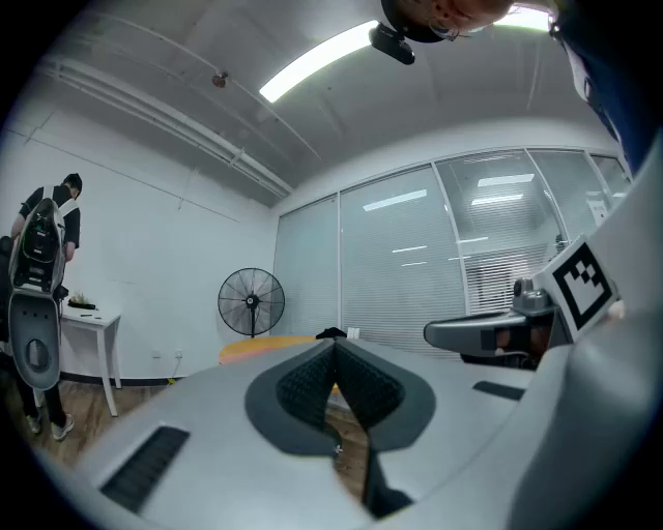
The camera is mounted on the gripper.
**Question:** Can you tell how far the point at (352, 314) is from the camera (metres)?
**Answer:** 1.38

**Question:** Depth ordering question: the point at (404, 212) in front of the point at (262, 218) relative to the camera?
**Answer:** yes

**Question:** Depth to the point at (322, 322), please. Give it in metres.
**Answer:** 1.53

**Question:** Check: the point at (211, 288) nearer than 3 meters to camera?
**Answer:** yes

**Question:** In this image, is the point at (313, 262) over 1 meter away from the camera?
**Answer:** yes

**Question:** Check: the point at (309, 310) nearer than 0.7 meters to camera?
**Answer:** no

